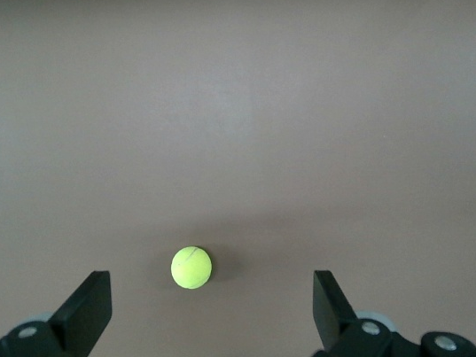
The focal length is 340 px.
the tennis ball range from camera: 550 mm.
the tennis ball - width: 68 mm.
